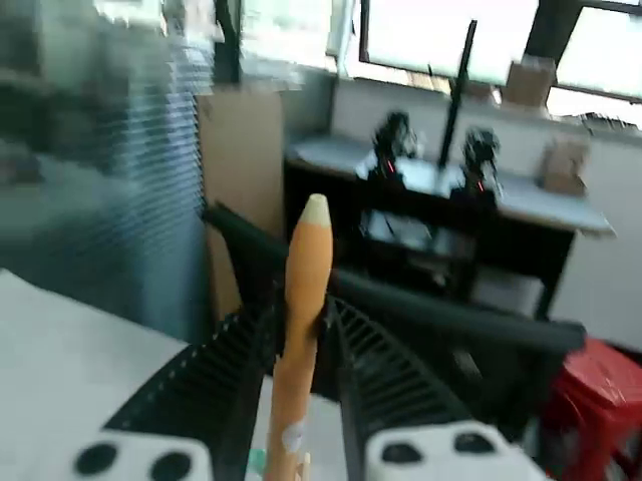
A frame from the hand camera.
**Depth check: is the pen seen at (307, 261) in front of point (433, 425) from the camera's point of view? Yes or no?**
No.

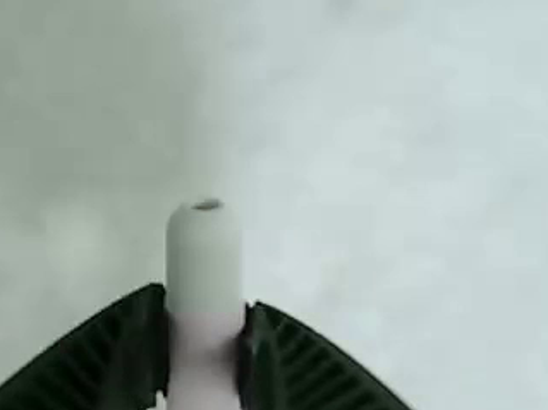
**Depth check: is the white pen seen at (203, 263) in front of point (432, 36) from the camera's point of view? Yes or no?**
Yes.

